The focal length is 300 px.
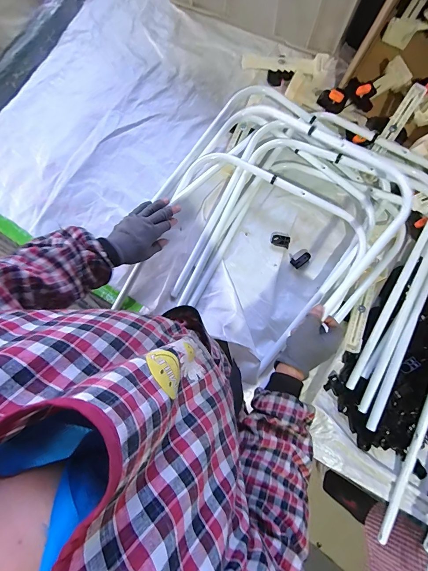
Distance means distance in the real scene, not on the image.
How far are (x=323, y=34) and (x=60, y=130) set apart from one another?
0.665 metres

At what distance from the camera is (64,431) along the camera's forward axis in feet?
0.557

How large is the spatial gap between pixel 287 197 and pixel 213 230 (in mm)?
200

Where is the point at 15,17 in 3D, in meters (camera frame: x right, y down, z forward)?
(-0.769, -1.037, 1.161)

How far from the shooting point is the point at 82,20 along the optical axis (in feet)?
2.572

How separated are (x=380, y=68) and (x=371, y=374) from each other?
2.431 ft

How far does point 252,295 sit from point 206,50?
2.094 ft

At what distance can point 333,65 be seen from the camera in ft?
2.480

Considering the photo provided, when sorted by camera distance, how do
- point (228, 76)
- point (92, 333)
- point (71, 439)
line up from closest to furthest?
1. point (71, 439)
2. point (92, 333)
3. point (228, 76)

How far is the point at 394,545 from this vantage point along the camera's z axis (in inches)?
27.10

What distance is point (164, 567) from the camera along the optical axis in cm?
14.9

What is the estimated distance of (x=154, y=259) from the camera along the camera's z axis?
0.694 metres

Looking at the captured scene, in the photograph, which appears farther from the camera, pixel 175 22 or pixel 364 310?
pixel 175 22

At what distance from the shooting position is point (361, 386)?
60.2 cm

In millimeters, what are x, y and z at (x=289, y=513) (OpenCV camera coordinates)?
(88, 264, 348)

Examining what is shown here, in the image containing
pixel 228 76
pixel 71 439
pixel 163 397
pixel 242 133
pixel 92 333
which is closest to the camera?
pixel 71 439

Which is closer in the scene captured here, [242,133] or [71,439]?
[71,439]

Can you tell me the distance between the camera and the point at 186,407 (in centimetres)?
23.6

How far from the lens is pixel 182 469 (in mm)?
196

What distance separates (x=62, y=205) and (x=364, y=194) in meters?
0.679

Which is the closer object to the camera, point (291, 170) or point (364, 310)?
point (364, 310)

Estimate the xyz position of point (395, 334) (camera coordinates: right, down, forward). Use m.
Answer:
(0.356, 0.096, 0.589)

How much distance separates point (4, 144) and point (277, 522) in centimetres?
91.5
